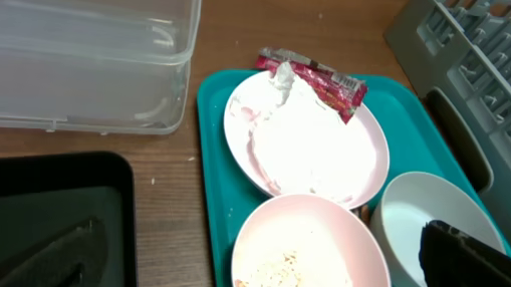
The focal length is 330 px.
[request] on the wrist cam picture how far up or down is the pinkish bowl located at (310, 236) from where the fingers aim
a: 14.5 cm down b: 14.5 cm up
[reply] a
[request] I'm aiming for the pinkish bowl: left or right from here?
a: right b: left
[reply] a
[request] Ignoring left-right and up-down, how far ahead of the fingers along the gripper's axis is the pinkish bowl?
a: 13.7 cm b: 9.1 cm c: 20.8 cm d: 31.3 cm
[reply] a
